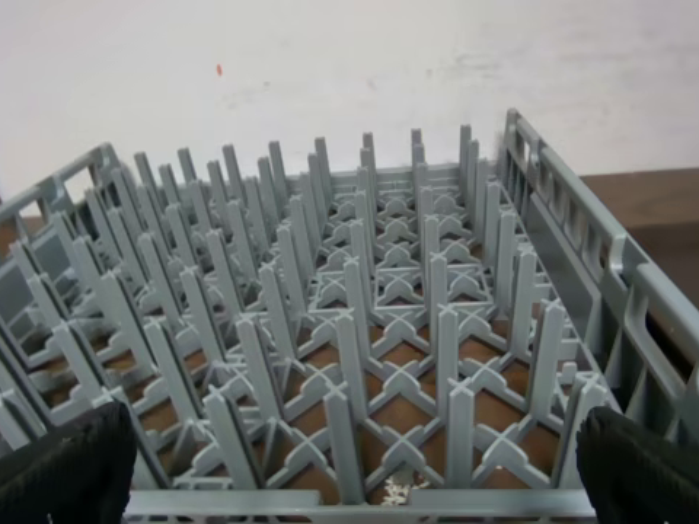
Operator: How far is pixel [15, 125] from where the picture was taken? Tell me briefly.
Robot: The camera sees pixel [15, 125] at a depth of 601 millimeters.
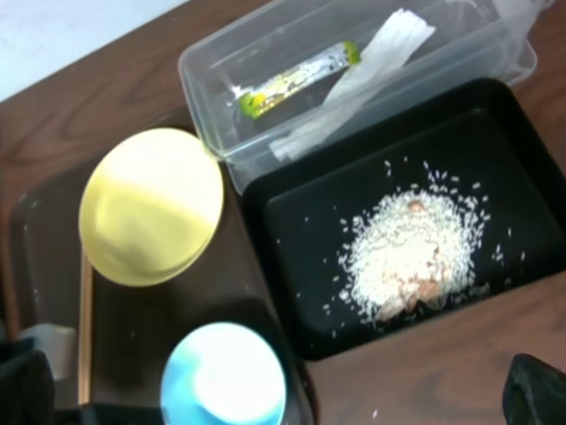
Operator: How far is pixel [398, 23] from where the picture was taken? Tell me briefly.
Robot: The camera sees pixel [398, 23] at a depth of 476 millimeters.
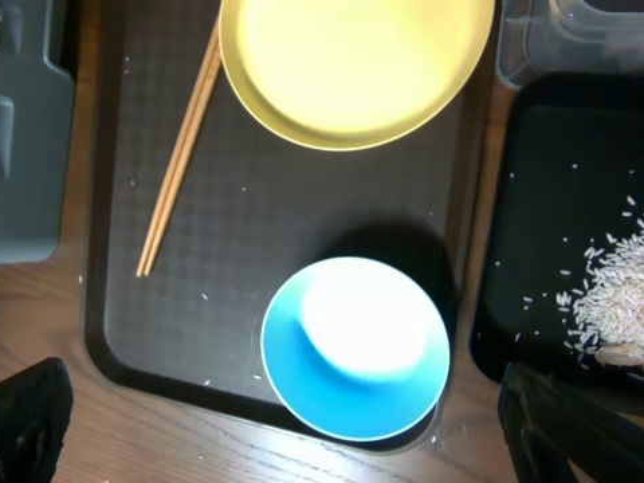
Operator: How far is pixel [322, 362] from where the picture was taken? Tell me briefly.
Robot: The camera sees pixel [322, 362] at a depth of 325 millimeters.
